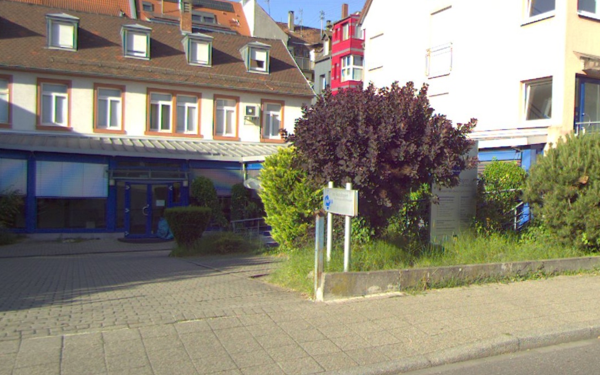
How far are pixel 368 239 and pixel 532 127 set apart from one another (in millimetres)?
7593

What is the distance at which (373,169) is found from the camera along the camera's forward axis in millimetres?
7632

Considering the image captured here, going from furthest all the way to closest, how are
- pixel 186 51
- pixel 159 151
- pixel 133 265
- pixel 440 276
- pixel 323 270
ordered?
1. pixel 186 51
2. pixel 159 151
3. pixel 133 265
4. pixel 323 270
5. pixel 440 276

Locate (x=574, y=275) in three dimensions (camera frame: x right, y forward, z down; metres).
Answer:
(3.88, 7.29, 1.21)

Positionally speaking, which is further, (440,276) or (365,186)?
(365,186)

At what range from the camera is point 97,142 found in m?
23.6

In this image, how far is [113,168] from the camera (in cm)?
2235

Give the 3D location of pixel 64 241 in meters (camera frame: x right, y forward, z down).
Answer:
(-8.30, 20.98, 1.82)

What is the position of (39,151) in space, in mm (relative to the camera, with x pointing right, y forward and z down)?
(-9518, 21880, -1300)

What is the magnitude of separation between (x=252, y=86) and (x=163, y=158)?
6974mm

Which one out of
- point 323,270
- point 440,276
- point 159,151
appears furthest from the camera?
point 159,151

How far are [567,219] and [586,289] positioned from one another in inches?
70.2

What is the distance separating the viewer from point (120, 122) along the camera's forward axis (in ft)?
86.5

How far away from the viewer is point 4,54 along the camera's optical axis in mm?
24677

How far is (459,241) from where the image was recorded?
8.74 meters

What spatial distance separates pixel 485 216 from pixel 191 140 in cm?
1986

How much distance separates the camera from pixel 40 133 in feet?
82.2

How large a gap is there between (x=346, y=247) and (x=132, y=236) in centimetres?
1648

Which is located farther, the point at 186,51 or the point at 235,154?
the point at 186,51

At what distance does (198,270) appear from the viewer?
9.75m

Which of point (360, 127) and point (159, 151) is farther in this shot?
point (159, 151)

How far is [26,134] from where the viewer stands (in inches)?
955

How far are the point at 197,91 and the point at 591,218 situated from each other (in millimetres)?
22290
